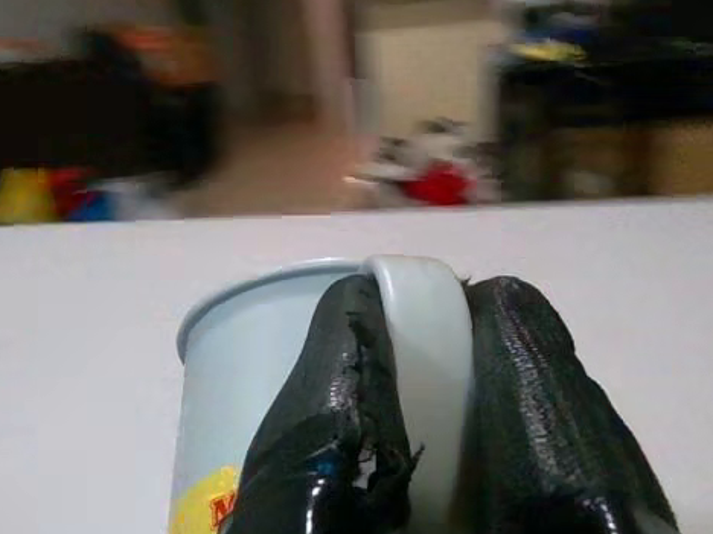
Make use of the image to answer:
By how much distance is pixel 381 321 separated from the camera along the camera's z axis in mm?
77

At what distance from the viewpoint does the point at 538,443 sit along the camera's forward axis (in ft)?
0.200

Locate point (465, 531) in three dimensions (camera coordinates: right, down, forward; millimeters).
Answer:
(13, 32, 76)

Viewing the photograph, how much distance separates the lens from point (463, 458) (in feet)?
0.248

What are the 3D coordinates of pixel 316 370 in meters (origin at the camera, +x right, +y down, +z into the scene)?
(-0.005, 0.011, 0.069)

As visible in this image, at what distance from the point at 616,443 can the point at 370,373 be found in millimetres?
26

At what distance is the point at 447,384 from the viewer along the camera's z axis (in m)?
0.076

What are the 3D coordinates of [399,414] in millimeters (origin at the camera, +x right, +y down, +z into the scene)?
(5, 16, 67)

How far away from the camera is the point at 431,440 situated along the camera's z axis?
74mm

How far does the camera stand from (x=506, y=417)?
0.065m

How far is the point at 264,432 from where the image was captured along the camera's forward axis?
0.220ft

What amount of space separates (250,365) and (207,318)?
23mm

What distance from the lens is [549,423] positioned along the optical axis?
6.2cm

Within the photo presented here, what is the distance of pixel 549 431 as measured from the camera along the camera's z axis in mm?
62
